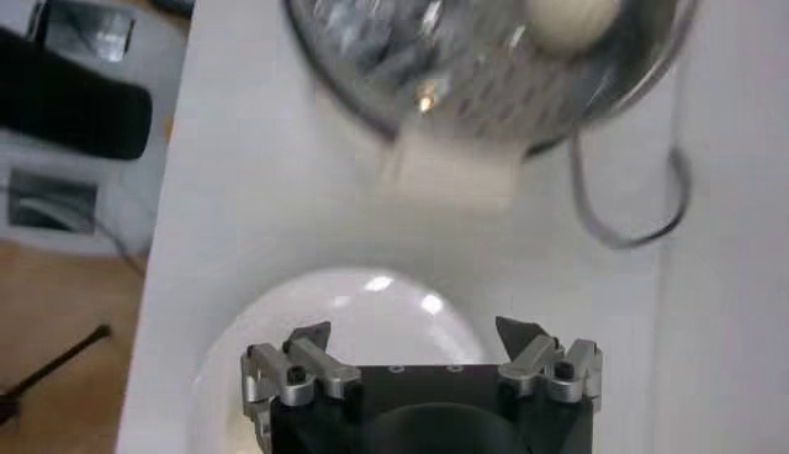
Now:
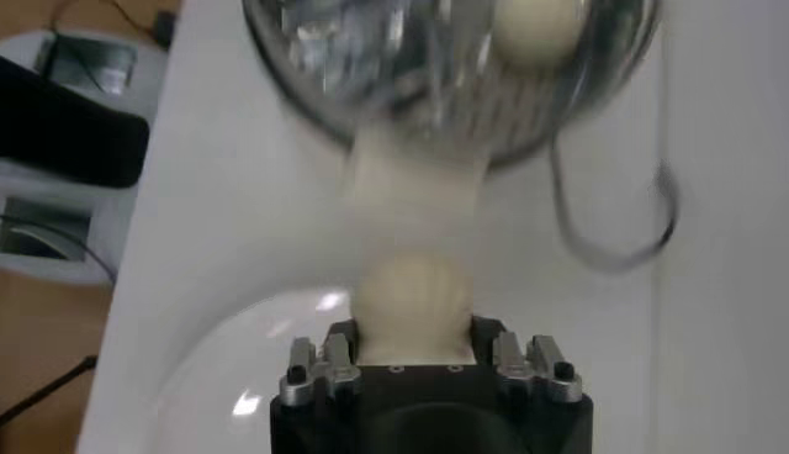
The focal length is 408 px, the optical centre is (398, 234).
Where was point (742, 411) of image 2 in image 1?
[736, 381]
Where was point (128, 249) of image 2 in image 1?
[158, 231]
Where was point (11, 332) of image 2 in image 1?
[21, 302]
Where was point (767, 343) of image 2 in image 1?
[763, 319]
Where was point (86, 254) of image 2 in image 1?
[96, 227]
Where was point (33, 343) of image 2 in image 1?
[44, 312]
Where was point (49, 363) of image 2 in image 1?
[61, 332]
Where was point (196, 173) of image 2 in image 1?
[221, 155]
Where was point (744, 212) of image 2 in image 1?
[751, 195]
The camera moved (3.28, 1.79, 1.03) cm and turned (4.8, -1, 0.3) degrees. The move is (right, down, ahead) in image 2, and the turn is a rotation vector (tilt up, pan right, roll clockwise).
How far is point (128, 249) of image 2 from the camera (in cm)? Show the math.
In image 1: (158, 231)
Lens distortion: small
Without the rotation = (158, 231) rotated by (-4.8, 1, -0.3) degrees = (167, 266)
Disparity in x = 167 - 128 = 39 px
Pixels from centre = 167 - 398 = -231 px
Depth = (focal length * move right - pixels from centre * move ahead) / disparity = (408 * 3.28 - (-231) * 1.03) / 39 = (1338.24 - (-237.93)) / 39 = 1576.17 / 39 = 40.4 cm
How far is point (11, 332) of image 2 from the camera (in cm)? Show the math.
In image 1: (21, 302)
Lens distortion: small
Without the rotation = (21, 302) rotated by (-4.8, 1, -0.3) degrees = (28, 338)
Disparity in x = 28 - 11 = 17 px
Pixels from centre = 28 - 398 = -370 px
Depth = (focal length * move right - pixels from centre * move ahead) / disparity = (408 * 3.28 - (-370) * 1.03) / 17 = (1338.24 - (-381.1)) / 17 = 1719.34 / 17 = 101.1 cm
